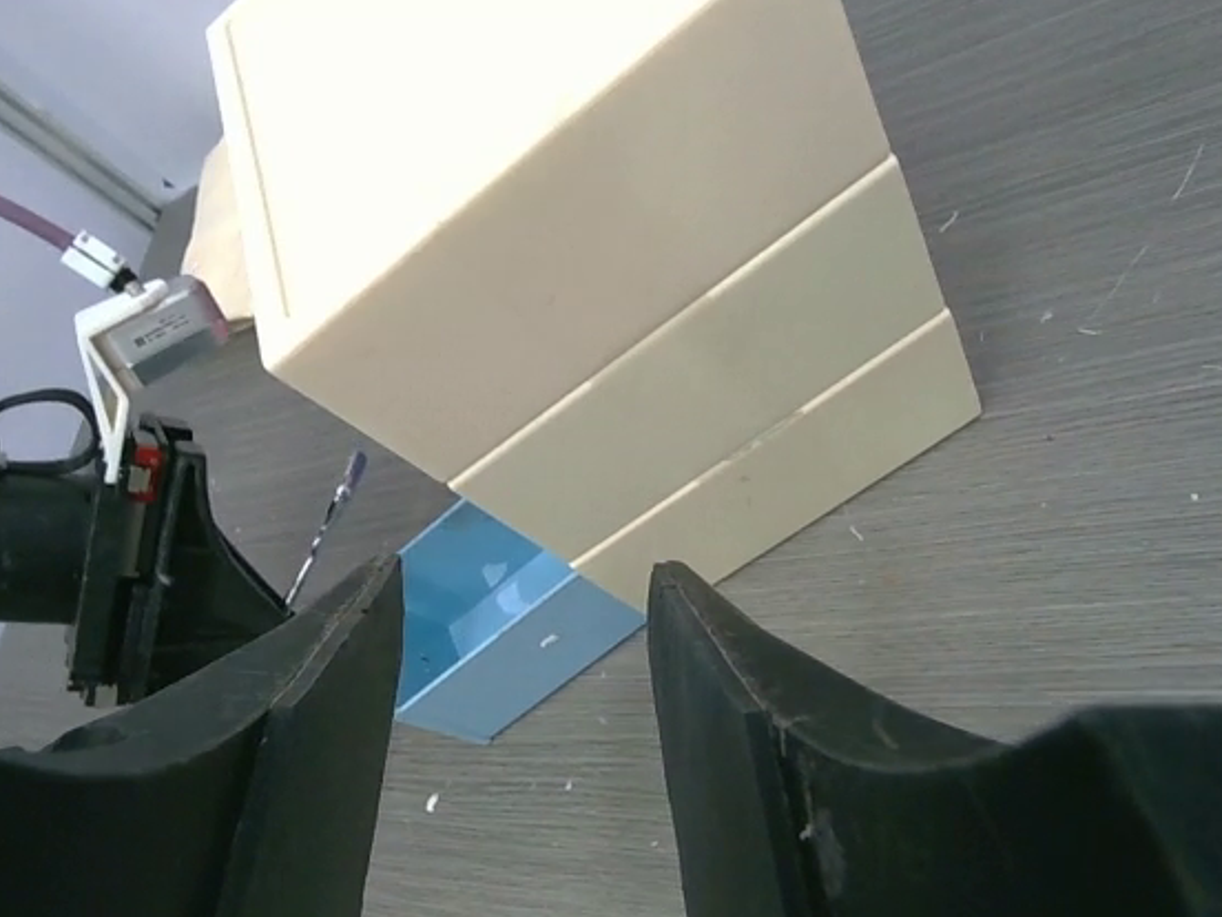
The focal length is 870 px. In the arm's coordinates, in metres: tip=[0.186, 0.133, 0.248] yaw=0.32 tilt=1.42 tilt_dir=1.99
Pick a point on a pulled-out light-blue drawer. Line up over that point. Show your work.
Pulled-out light-blue drawer: at (494, 674)
Where the gripper would land: (876, 790)
Error right in the image ≈ -0.142 m
Error up in the image ≈ 0.054 m
Image right, in the arm's axes = (cos(yaw), sin(yaw)) = (cos(0.32), sin(0.32)) = (0.949, 0.315)
Image up, in the arm's axes = (-sin(yaw), cos(yaw)) = (-0.315, 0.949)
Move = error right · image right + error up · image up = -0.142 · (0.949, 0.315) + 0.054 · (-0.315, 0.949) = (-0.152, 0.007) m
New position = tip + move = (0.186, 0.133) + (-0.152, 0.007) = (0.034, 0.140) m
Distance to move = √((-0.152)² + 0.007²) = 0.152 m
Lined up before the move (within 0.02 m)? 0.152 ≥ 0.02, so no
